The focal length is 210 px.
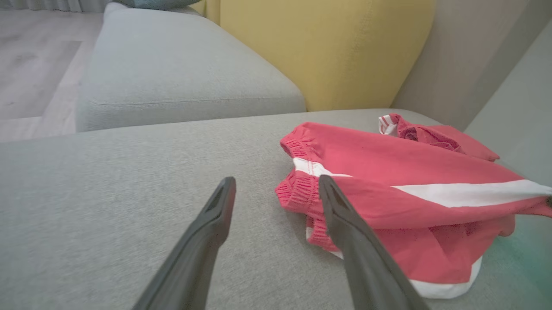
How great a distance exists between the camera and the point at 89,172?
212 mm

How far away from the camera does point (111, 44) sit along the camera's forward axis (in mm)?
588

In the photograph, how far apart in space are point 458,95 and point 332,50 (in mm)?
392

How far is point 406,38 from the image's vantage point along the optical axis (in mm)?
555

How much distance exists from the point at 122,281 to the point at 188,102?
1.294 ft

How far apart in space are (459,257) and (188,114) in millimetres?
494

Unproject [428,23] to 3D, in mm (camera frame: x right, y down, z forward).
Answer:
(422, -395, 563)

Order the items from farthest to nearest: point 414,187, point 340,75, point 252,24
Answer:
point 252,24, point 340,75, point 414,187

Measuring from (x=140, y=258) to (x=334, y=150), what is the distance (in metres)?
0.208

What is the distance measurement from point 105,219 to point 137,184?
4.3 centimetres

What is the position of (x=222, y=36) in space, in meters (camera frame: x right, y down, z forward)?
(-0.230, -0.550, 0.889)

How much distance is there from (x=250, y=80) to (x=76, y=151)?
16.44 inches

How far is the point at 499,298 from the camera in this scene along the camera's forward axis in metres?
0.192

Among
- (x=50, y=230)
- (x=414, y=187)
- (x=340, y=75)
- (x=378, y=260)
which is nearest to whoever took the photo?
(x=378, y=260)

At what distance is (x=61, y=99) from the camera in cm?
93.4

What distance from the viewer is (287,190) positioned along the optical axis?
0.629 feet

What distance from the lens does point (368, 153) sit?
0.788ft

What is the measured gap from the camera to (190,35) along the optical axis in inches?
30.32

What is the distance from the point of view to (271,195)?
8.90 inches

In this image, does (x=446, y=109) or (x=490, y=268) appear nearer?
(x=490, y=268)

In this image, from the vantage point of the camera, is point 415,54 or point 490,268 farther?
point 415,54

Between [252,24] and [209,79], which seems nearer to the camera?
[209,79]

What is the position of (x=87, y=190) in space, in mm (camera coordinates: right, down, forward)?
(-180, 24, 195)
